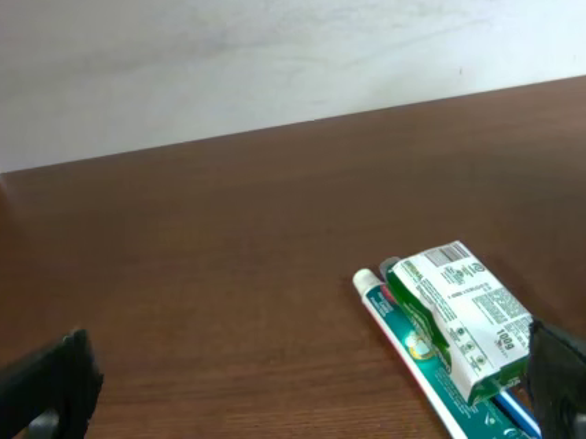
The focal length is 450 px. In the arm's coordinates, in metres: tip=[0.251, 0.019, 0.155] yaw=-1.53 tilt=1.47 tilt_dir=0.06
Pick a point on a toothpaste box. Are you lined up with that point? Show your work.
Toothpaste box: at (465, 310)
Going straight down, the gripper lands: below the picture
Offset right in the picture ~ 0.063 m
Offset up in the picture ~ 0.112 m
Picture right, in the arm's axes = (cos(yaw), sin(yaw)) = (cos(-1.53), sin(-1.53)) = (0.041, -0.999)
Picture up, in the arm's axes = (-sin(yaw), cos(yaw)) = (0.999, 0.041)
Move = offset right * picture right + offset up * picture up = 0.063 * (0.041, -0.999) + 0.112 * (0.999, 0.041) = (0.114, -0.058) m
New position = tip + move = (0.251, 0.019) + (0.114, -0.058) = (0.365, -0.039) m
Length of the move = sqrt(0.114**2 + (-0.058)**2) = 0.128 m
Lined up (within 0.02 m)? 0.128 >= 0.02, so no
